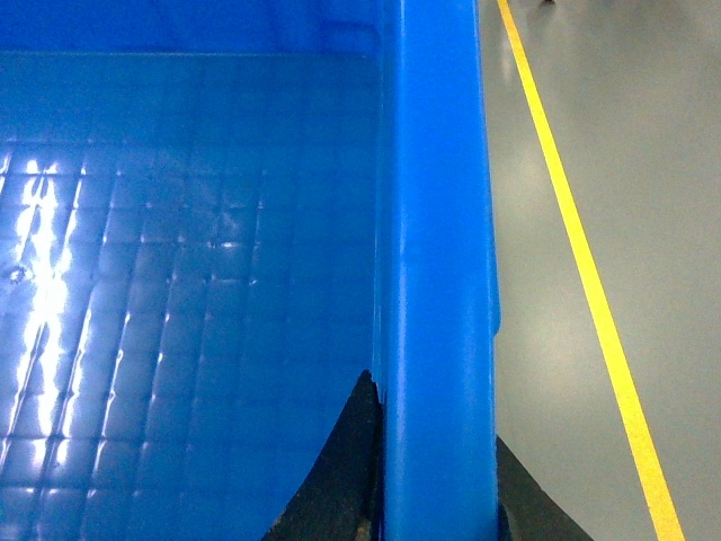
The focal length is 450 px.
how much farther the spot at (121, 450) is than the spot at (368, 417) (cm): 14.6
distance from the spot at (80, 512) to the spot at (317, 503) (cm): 21.1
the spot at (335, 335)/the spot at (588, 415) closer to camera: spot at (335, 335)
camera-to-spot at (471, 478) distance (cm): 6.3
the spot at (317, 503) camera distance (cm): 6.2
true distance the spot at (471, 478) to the spot at (335, 335) (cm): 17.0
